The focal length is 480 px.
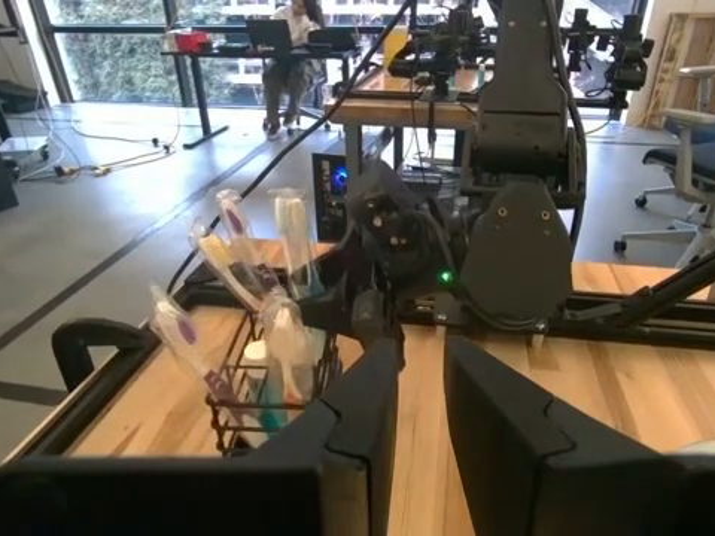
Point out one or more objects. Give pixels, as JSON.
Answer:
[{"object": "small black wire basket", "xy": [264, 405]}]

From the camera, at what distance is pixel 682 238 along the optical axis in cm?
233.1

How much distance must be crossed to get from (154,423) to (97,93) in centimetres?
541.4

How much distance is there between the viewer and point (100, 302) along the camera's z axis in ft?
7.276

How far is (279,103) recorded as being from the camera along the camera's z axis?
13.274ft

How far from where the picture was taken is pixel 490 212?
0.892ft

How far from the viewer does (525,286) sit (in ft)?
0.886

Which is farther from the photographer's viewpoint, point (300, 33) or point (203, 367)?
point (300, 33)

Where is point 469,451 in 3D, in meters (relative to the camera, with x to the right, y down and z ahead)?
(0.020, 0.032, 0.083)

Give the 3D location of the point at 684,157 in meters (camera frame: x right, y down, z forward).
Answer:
(1.395, -0.474, 1.982)

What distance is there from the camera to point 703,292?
0.578 meters

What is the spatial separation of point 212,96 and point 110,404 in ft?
15.156

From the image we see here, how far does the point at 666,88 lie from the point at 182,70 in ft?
13.758

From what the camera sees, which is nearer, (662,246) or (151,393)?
(151,393)

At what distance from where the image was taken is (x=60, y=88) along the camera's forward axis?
16.135 feet

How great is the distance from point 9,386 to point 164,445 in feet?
5.672

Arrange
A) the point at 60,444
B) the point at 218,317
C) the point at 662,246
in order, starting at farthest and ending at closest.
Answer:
the point at 662,246 > the point at 218,317 > the point at 60,444

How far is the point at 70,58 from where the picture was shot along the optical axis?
15.747 ft
